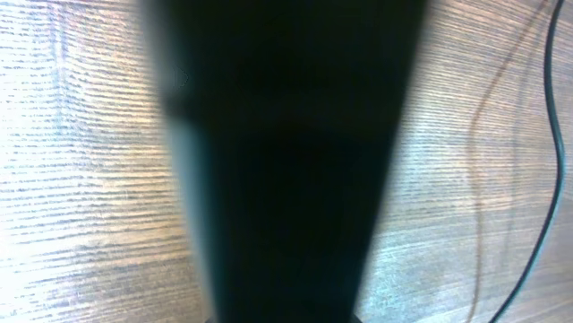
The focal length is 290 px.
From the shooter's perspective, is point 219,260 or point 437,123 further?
point 437,123

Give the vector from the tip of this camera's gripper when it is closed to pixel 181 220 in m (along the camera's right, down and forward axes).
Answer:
(-0.047, -0.007, 0.037)

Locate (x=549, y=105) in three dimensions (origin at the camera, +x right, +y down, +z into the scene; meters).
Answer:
(0.217, -0.047, 0.238)

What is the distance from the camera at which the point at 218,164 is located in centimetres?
13.5

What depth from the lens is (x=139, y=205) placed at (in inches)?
4.89

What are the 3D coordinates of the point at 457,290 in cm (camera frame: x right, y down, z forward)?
(13.5, 10.1, 22.8)

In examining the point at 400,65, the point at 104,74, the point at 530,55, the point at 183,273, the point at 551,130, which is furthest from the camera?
the point at 551,130

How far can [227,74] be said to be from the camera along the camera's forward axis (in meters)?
0.129

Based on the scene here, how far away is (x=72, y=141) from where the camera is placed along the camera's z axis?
111 mm

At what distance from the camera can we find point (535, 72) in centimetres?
22.4

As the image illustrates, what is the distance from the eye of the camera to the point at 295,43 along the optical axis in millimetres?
140

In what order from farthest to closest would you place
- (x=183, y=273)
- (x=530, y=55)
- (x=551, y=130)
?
(x=551, y=130), (x=530, y=55), (x=183, y=273)

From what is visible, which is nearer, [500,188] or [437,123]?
[437,123]

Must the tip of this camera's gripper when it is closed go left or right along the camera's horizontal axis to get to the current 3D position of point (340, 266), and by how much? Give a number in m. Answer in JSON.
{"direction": "right", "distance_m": 0.034}

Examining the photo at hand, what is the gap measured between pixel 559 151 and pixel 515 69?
0.339 ft

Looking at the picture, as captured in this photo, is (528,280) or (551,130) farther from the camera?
(528,280)

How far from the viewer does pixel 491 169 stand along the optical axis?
22.0 centimetres

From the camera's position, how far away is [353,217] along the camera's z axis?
6.83 inches

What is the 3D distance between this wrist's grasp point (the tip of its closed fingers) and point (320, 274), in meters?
0.087

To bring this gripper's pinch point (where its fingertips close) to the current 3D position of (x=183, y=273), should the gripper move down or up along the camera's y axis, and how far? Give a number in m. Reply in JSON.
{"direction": "down", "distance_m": 0.019}

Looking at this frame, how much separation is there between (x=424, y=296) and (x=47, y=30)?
0.856 ft

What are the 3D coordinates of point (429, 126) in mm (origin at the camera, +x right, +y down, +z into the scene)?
(91, -23, 186)

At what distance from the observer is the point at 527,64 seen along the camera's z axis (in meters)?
0.218

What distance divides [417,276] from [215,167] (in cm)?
16.4

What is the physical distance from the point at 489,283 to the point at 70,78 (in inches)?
12.58

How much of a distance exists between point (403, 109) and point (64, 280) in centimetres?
18.9

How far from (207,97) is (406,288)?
182 millimetres
